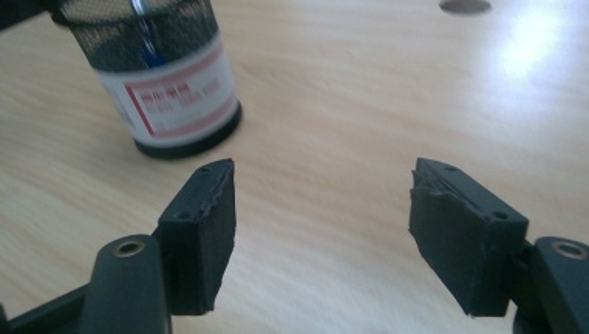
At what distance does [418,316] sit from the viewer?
146 millimetres

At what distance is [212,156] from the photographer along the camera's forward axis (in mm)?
231

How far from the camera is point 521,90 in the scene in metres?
0.24

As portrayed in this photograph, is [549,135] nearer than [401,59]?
Yes

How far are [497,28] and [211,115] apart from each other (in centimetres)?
27.6

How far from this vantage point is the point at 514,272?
0.226 feet

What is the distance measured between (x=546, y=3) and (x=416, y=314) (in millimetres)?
354

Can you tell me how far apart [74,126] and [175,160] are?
4.50 inches

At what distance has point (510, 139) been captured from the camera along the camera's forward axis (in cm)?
21.0

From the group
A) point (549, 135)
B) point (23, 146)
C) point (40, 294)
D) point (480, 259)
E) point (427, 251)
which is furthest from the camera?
point (23, 146)

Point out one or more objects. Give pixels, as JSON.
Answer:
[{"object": "blue pen", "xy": [139, 8]}]

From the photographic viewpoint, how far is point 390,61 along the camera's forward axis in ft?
0.95

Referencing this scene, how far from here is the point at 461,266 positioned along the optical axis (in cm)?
7.8

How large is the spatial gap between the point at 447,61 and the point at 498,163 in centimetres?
11.9

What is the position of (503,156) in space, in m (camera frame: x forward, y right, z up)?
(0.201, 0.126, 0.006)

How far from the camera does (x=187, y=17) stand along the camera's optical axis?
0.589 ft

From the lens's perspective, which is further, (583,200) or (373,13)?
(373,13)

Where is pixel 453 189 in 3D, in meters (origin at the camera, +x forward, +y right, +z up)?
(0.081, 0.038, -0.005)
